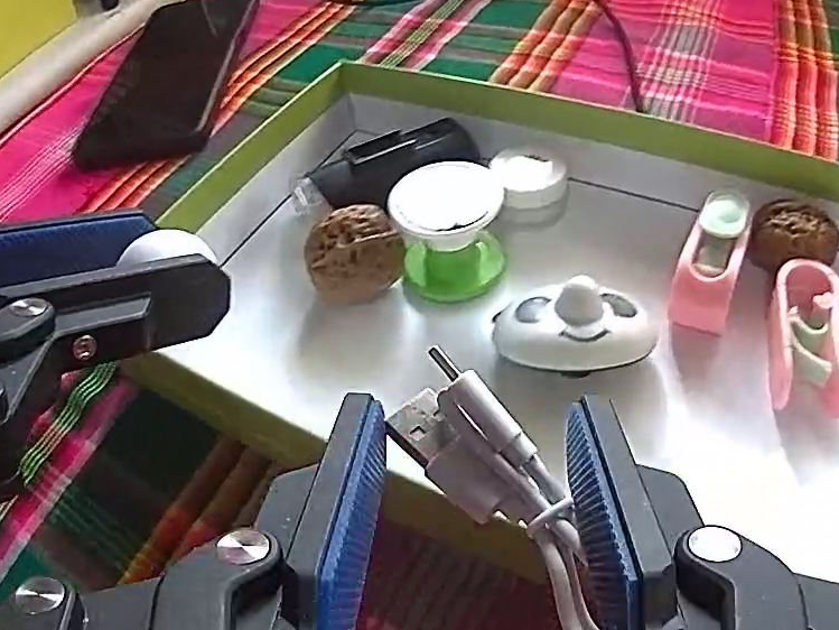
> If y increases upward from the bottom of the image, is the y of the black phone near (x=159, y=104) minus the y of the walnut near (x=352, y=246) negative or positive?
positive
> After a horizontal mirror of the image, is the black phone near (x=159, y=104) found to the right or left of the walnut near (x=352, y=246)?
right
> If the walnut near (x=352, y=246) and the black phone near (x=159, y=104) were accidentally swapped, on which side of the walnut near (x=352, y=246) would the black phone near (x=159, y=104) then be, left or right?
right
